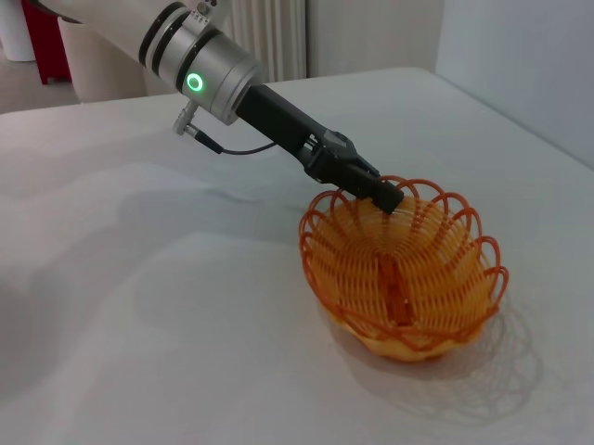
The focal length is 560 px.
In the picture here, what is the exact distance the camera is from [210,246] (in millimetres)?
439

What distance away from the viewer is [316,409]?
305 millimetres

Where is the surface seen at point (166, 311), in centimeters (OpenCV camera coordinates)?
(-9.1, 5.8, 37.5)

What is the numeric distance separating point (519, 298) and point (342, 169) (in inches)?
5.83

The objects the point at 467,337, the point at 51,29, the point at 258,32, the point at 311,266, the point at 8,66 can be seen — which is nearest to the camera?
the point at 467,337

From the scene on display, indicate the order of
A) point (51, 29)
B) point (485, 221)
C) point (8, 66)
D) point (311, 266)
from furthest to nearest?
point (8, 66)
point (51, 29)
point (485, 221)
point (311, 266)

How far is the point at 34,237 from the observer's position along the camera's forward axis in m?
0.454

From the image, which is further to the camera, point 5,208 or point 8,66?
point 8,66

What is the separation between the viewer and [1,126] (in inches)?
25.80

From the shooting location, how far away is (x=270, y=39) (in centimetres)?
183.2

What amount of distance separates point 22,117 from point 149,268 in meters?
0.377

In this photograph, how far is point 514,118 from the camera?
65.0cm

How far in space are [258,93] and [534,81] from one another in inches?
14.46

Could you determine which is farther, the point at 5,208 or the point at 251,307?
the point at 5,208

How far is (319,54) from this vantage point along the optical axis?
1825 millimetres

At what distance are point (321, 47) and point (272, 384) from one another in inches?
63.62

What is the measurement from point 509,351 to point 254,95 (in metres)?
0.231

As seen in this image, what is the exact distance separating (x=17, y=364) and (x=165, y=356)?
87mm

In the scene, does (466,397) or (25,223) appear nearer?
(466,397)

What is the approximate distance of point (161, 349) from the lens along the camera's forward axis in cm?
34.5

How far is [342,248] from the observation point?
1.333ft

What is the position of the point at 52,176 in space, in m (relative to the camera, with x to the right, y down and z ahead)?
(-0.240, -0.045, 0.544)

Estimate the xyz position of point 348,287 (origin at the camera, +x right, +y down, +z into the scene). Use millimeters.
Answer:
(30, 43, 375)
